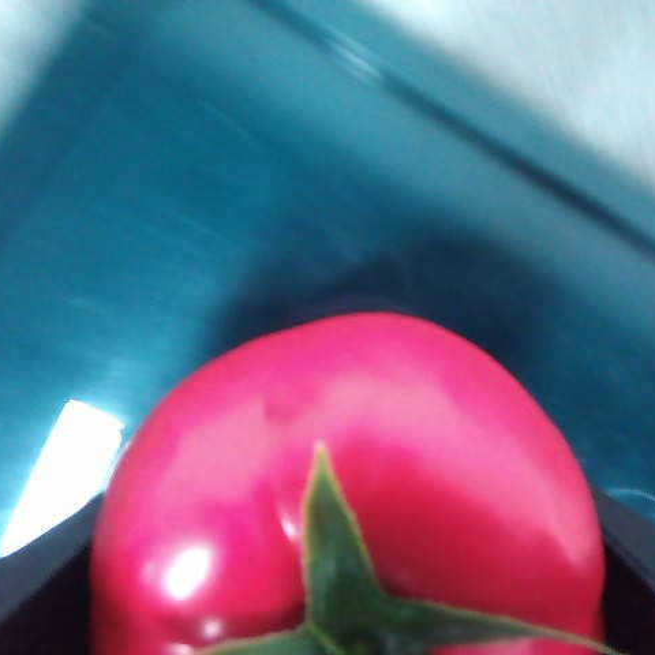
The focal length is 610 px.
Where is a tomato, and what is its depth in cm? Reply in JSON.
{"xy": [467, 491], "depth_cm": 6.9}
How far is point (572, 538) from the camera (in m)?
0.072
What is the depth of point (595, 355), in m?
0.135
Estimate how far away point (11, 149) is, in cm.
13.1
